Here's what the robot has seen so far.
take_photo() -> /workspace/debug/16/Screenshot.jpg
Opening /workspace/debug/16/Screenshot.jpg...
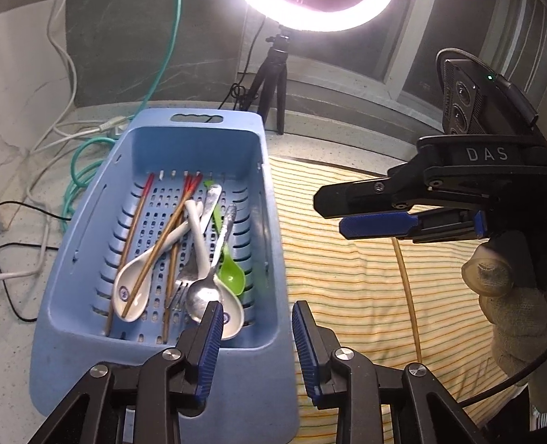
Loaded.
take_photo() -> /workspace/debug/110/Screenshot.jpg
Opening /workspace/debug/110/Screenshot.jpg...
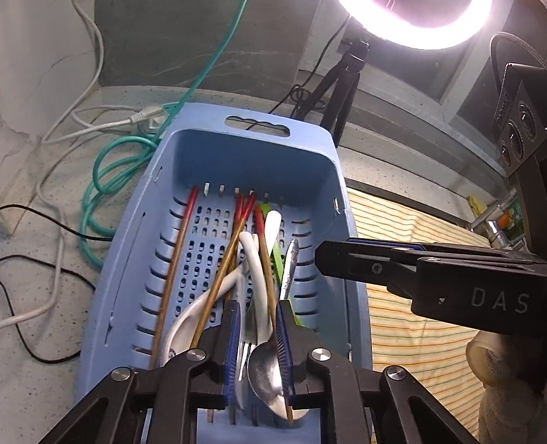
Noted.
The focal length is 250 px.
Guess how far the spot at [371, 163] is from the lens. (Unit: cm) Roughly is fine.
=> 44
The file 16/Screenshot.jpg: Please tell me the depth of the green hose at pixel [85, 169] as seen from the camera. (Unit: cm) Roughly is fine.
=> 31
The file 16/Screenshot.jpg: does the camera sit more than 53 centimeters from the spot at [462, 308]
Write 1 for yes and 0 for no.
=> 0
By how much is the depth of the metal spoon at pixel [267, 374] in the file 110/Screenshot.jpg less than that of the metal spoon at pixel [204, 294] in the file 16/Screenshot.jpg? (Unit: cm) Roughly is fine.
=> 5
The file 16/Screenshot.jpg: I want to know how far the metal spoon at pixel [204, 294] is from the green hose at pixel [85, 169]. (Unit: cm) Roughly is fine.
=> 30
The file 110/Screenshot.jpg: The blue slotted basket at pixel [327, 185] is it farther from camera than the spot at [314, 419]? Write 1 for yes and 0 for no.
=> 1
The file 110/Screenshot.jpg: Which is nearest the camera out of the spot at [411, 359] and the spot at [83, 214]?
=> spot at [411, 359]
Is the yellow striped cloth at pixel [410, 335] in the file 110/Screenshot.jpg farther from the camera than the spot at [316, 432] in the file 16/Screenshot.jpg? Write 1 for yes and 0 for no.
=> 1
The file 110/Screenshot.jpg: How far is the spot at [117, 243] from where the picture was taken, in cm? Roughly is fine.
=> 14
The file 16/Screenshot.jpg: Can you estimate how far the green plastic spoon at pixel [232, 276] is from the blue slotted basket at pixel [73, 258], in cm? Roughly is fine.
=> 15
